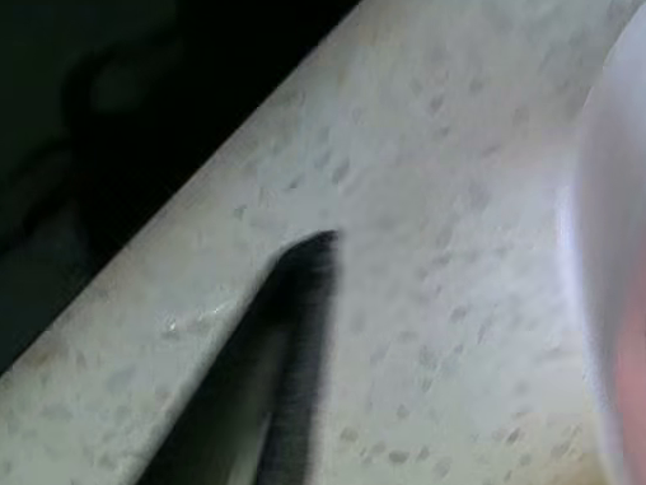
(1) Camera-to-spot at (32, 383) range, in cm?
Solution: 13.9 centimetres
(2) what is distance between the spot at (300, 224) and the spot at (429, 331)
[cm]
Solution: 3.1 centimetres
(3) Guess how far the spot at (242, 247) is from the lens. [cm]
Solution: 13.4 centimetres
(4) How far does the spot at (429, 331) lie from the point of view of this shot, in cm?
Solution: 14.4 centimetres
